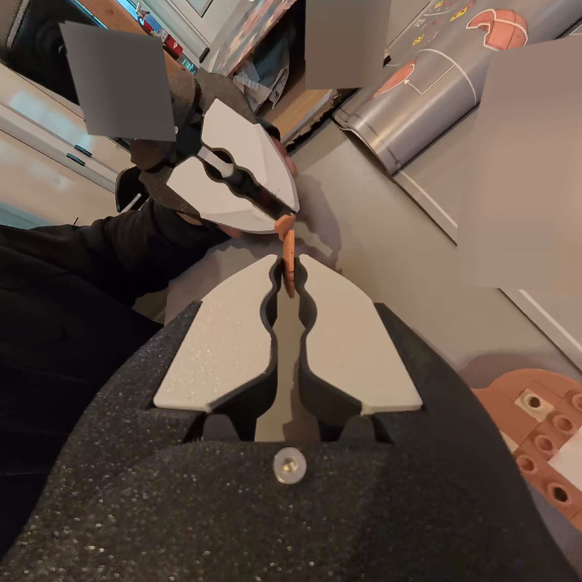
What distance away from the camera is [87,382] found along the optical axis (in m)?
0.258

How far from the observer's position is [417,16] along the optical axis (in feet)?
0.792

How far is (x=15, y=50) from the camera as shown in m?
0.122

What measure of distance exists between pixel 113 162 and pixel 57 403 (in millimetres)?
3903

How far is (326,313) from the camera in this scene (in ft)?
0.301

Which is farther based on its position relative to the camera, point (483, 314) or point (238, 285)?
point (483, 314)

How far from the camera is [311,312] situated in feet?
0.313

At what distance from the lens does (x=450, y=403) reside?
0.066 meters

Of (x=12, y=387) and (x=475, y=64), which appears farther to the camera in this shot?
(x=12, y=387)

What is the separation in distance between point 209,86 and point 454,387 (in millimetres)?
209

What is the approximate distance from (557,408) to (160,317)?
1.431ft

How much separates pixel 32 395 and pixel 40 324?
0.072m

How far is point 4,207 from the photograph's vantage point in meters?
1.844

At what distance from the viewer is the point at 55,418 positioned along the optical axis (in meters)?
0.227

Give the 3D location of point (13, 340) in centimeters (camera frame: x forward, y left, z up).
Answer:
(24.0, 24.5, -4.3)

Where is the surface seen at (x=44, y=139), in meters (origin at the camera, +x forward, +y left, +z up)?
(2.410, 2.265, 1.399)

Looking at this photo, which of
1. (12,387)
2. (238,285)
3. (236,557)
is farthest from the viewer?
(12,387)

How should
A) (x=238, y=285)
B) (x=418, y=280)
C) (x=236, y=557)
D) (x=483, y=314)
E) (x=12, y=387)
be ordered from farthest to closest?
(x=12, y=387), (x=418, y=280), (x=483, y=314), (x=238, y=285), (x=236, y=557)

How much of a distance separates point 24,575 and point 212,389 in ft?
0.122

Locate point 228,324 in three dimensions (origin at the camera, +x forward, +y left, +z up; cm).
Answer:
(8.6, 2.0, -1.0)

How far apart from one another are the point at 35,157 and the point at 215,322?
11.258ft

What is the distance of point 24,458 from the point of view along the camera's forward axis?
20.1 cm

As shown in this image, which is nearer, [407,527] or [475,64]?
[407,527]
